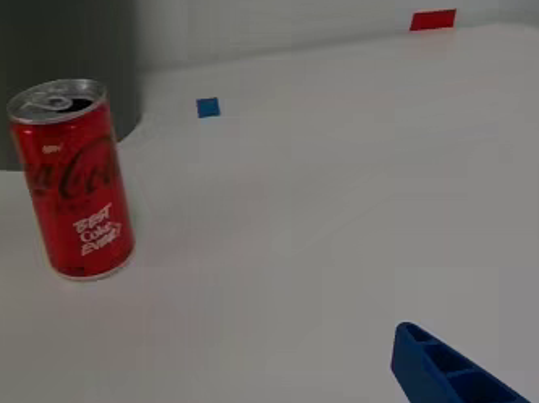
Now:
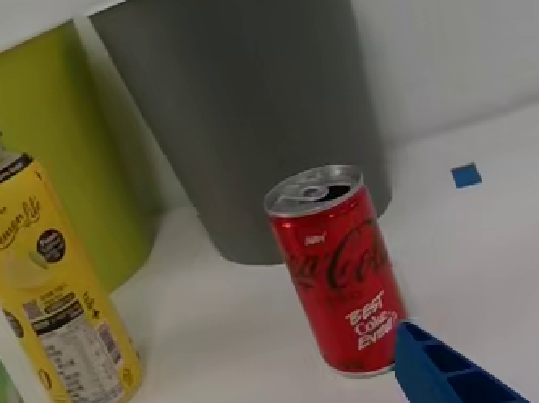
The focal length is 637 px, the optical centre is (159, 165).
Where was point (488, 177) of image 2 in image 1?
[226, 113]
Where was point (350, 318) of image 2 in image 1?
[77, 225]
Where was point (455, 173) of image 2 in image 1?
[199, 104]
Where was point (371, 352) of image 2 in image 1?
[93, 258]
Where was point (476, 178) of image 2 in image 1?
[216, 112]
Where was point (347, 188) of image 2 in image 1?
[89, 102]
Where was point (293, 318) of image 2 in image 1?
[29, 223]
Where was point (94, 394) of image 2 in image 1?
out of view
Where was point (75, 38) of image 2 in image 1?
out of view
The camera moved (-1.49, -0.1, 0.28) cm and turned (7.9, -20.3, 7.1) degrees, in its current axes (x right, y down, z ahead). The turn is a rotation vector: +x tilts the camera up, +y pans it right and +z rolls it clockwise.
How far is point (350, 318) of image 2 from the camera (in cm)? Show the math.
In image 1: (77, 225)
Lens distortion: small
Corrected for the turn = (77, 225) rotated by (-7.9, 20.3, -7.1) degrees = (320, 314)
Shift in x = 320 - 350 = -30 px
Pixels from centre = 320 - 159 = 161 px
Depth = (focal length * move right - pixels from centre * move ahead) / shift = (637 * (-1.49) - 161 * 0.28) / (-30) = (-949.13 - 45.08) / (-30) = -994.21 / (-30) = 33.1 cm
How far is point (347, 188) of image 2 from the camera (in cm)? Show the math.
In image 1: (89, 102)
Lens distortion: small
Corrected for the turn = (89, 102) rotated by (-7.9, 20.3, -7.1) degrees = (316, 185)
Shift in x = 316 - 347 = -31 px
Pixels from centre = 316 - 159 = 157 px
Depth = (focal length * move right - pixels from centre * move ahead) / shift = (637 * (-1.49) - 157 * 0.28) / (-31) = (-949.13 - 43.96) / (-31) = -993.09 / (-31) = 32.0 cm
